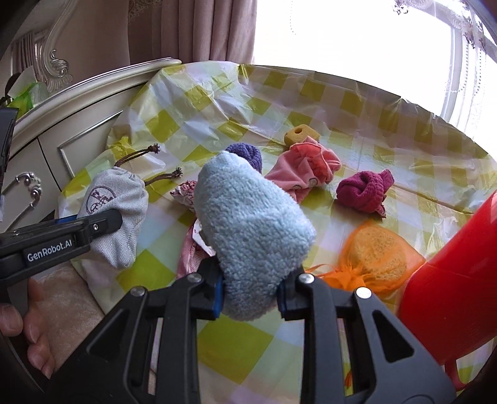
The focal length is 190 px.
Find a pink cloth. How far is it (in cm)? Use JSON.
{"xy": [306, 169], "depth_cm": 26.6}
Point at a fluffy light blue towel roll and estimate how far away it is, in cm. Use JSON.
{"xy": [248, 230], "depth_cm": 9.0}
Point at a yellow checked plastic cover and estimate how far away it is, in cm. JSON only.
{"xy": [235, 335], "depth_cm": 13.1}
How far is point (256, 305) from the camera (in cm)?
8.2
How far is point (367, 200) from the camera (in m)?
0.22
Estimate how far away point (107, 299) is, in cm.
13.6
